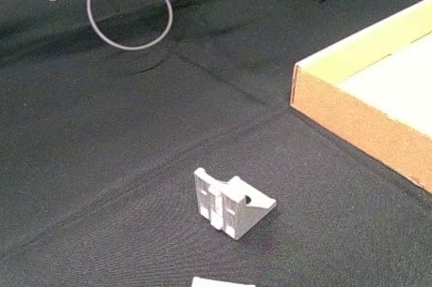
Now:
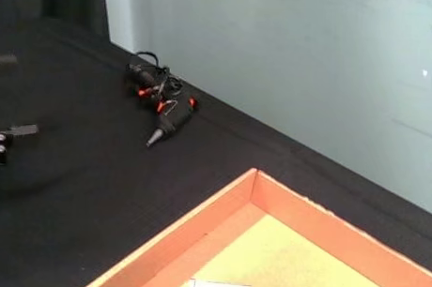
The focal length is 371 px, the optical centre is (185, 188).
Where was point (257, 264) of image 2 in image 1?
out of view
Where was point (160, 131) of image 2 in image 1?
out of view
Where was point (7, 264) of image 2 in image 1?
[219, 72]
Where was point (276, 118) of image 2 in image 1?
out of view
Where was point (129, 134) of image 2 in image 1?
out of view
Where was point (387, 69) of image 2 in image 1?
out of view
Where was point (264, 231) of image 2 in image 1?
out of view
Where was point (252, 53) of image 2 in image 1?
out of view
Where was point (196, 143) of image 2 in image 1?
out of view
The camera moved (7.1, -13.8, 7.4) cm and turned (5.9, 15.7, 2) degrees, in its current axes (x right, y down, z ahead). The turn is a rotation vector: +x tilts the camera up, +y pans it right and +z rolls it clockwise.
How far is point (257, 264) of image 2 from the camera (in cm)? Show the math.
In image 1: out of view, so can't triangulate
Depth ≈ 31.8 cm
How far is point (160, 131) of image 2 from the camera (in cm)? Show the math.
In image 1: out of view, so can't triangulate
Depth ≈ 43.3 cm
